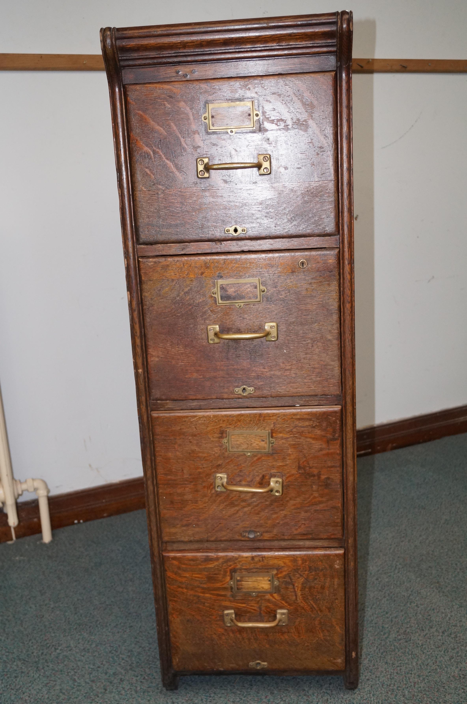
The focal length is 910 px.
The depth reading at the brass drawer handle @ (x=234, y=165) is 1.6 m.
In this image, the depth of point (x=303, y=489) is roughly 1.8 m.
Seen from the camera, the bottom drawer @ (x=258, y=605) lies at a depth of 1.8 m.
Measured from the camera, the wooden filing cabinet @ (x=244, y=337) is 1.7 m away.
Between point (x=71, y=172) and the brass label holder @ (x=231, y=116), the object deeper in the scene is point (x=71, y=172).
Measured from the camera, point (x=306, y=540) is 1.8 m away.
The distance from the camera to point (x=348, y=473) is 1.7 m.
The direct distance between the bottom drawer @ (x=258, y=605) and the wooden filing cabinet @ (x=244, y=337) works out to 0.5 m.
